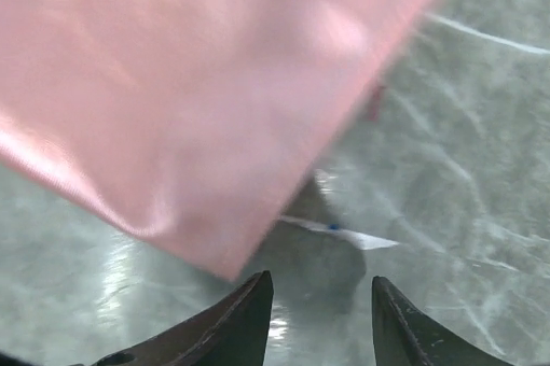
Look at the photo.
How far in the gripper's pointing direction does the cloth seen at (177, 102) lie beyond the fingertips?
Roughly 31 mm ahead of the tips.
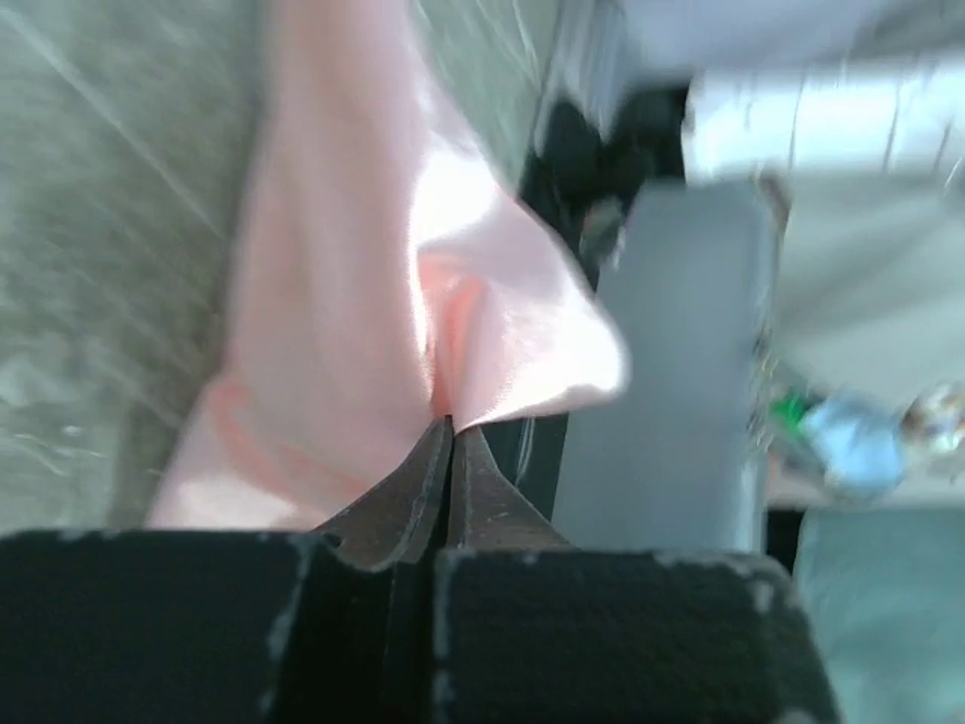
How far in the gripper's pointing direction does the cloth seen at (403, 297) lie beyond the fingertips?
Roughly 56 mm ahead of the tips.
